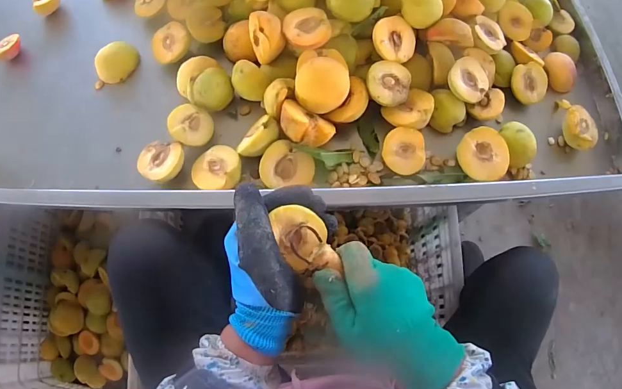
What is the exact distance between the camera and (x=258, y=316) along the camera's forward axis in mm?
315

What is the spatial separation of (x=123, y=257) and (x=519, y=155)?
0.520 m

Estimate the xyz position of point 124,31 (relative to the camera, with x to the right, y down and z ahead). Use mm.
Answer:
(-320, -279, 585)

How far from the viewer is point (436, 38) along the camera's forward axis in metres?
0.492

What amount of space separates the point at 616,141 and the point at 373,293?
51.1 centimetres

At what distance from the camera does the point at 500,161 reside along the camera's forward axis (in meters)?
0.470

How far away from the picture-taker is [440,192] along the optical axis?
1.463 feet

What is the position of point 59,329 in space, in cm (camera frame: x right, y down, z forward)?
(-54.2, 31.1, 70.5)

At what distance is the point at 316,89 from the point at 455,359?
33.7 centimetres

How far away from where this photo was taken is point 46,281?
0.710 meters

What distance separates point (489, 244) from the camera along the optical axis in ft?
2.834

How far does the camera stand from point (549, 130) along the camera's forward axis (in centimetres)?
52.8

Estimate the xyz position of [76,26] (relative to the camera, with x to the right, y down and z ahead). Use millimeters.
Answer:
(-441, -314, 599)

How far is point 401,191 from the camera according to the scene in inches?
17.38

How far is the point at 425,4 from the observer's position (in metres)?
0.471
